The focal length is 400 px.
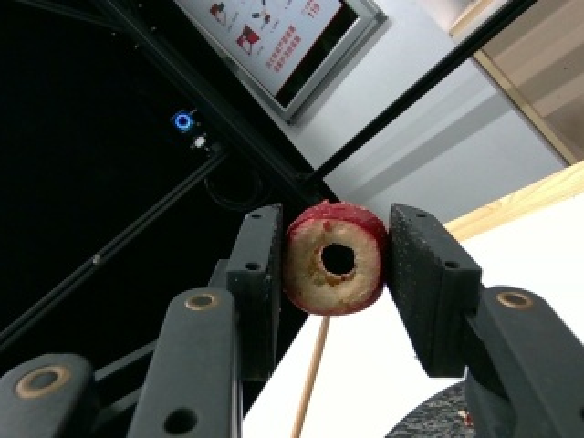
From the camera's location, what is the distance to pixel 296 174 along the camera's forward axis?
1726 mm

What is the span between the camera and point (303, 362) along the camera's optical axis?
53.7 centimetres

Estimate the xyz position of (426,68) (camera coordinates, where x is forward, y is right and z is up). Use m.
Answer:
(1.432, 0.493, 0.553)

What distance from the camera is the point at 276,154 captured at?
5.620 ft

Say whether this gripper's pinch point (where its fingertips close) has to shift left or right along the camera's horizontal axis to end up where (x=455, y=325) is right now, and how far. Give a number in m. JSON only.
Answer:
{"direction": "right", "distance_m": 0.018}

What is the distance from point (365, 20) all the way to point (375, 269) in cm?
155.4

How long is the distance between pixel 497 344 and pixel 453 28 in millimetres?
1559

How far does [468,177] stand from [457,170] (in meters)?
0.05

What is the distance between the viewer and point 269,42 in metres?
1.69

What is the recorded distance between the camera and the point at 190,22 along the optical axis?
5.708ft

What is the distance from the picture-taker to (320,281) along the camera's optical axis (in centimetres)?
10.9

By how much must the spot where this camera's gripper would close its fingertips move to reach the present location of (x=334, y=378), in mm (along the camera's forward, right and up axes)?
(319, 34, -168)

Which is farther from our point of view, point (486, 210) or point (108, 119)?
point (108, 119)

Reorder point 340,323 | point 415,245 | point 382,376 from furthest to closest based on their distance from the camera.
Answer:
point 340,323
point 382,376
point 415,245

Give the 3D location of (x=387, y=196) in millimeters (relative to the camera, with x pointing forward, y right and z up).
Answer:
(1855, 453, 108)

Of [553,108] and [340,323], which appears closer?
[340,323]

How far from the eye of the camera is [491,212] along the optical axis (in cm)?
46.3

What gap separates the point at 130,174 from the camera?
57.82 inches

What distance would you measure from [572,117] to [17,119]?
2.01 meters

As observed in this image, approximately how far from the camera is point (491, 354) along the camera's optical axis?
0.200ft

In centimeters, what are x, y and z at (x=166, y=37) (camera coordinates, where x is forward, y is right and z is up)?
(169.5, -53.0, 77.3)

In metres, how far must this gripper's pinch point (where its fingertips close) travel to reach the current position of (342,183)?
1.87

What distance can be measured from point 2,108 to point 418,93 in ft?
4.34

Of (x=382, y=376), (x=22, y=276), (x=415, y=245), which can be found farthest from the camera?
(x=22, y=276)

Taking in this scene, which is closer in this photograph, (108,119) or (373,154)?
(108,119)

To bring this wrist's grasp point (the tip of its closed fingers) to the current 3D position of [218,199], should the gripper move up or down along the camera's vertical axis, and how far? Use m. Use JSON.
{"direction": "up", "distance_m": 0.085}

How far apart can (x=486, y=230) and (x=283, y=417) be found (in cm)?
31.3
